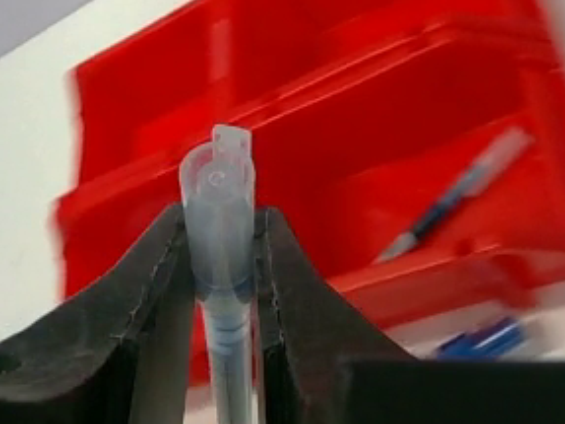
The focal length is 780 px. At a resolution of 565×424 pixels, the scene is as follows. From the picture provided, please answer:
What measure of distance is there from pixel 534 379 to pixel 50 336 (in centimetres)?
6.4

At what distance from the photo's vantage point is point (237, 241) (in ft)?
0.447

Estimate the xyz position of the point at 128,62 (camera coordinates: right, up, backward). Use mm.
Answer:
(-111, 108, -546)

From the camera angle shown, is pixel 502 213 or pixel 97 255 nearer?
pixel 502 213

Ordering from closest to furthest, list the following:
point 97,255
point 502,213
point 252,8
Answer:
1. point 502,213
2. point 252,8
3. point 97,255

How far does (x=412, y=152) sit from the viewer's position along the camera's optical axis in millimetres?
449

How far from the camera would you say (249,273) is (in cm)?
14.4

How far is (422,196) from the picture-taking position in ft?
1.434

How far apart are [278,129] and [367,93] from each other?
0.054m

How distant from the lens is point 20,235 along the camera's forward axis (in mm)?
649

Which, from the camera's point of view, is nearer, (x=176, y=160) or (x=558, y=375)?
(x=558, y=375)

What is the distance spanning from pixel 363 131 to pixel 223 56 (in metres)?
0.100

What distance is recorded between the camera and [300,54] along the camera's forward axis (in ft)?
1.706

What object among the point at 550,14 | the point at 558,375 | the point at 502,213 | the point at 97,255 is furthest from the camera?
the point at 97,255

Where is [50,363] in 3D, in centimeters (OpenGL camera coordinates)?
(-2.3, -1.5, -7.7)

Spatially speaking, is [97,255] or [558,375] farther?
[97,255]

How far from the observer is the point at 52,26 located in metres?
0.768

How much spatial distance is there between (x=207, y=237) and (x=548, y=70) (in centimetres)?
29.9

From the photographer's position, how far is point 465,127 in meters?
0.431

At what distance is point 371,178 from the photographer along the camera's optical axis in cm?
46.0

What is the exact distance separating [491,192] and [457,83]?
0.199 ft

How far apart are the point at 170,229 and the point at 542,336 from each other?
28.7 cm

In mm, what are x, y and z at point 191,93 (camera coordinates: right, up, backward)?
(-69, 89, -577)
